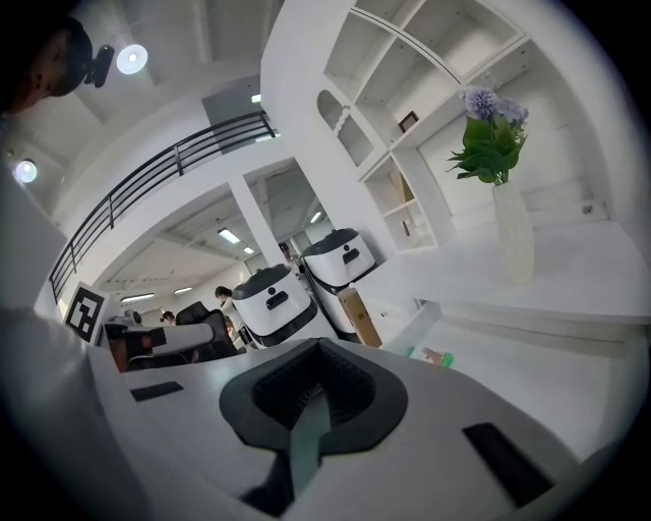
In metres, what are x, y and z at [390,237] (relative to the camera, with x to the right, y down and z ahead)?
(0.401, -0.151, 0.886)

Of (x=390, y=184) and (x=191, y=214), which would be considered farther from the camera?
(x=191, y=214)

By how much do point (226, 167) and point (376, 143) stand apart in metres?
1.939

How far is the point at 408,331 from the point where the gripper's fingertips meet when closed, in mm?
399

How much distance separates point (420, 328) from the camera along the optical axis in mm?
399

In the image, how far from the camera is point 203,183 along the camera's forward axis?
4.980 feet

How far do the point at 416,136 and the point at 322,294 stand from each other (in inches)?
49.00

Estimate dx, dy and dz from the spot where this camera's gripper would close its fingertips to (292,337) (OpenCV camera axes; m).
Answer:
(-0.214, 0.473, 0.903)

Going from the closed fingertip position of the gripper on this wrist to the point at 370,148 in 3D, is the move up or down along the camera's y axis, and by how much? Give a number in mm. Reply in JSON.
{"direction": "up", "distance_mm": 633}

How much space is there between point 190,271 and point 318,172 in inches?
163.37

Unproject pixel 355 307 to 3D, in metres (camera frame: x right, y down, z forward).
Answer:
(0.194, 0.279, 0.916)

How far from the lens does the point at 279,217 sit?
12.995ft

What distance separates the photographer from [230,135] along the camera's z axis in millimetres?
1779

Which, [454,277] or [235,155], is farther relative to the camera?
[235,155]

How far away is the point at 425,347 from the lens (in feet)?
1.175

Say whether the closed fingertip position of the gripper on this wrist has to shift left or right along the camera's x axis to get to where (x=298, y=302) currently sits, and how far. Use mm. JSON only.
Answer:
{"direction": "left", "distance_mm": 179}

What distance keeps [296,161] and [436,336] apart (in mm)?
2551

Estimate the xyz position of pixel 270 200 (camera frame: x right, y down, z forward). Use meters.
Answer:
(-1.106, -1.264, 2.949)

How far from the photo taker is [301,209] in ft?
13.589

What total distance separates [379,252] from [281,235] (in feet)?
10.260

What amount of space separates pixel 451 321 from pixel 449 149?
30.20 inches

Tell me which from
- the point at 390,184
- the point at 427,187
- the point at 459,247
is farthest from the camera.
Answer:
the point at 390,184

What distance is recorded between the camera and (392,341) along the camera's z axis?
1.212 feet

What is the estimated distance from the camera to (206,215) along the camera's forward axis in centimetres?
222.4

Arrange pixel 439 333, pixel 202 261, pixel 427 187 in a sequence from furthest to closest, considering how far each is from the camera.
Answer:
pixel 202 261
pixel 427 187
pixel 439 333

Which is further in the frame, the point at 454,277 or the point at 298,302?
the point at 298,302

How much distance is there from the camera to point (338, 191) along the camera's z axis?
1.505 meters
